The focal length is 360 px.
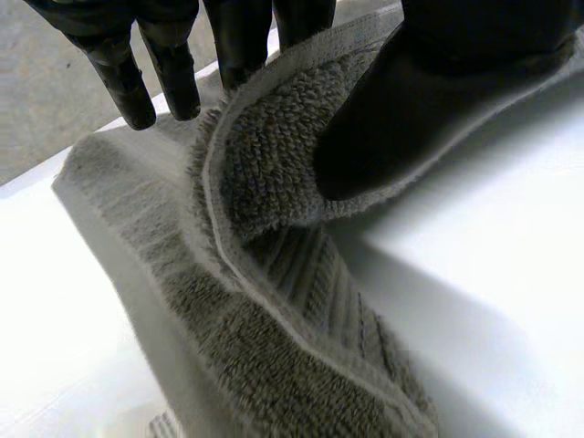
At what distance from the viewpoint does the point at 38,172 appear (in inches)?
21.62

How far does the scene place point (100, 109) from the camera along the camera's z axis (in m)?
0.596

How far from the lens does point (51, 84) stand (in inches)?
21.63

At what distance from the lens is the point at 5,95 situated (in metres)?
0.526

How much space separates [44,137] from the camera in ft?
1.864

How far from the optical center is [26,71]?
52.9 cm

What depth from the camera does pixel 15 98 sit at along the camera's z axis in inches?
21.01

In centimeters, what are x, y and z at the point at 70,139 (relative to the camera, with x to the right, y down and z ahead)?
(-36.8, -13.7, 58.8)

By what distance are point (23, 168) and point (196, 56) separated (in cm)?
34.4

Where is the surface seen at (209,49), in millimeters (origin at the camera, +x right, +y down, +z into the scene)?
(-153, -317, 654)

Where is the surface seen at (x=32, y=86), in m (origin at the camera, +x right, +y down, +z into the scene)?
(-0.395, -0.206, 0.539)

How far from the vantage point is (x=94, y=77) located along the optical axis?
0.575 m

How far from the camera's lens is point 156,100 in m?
0.605
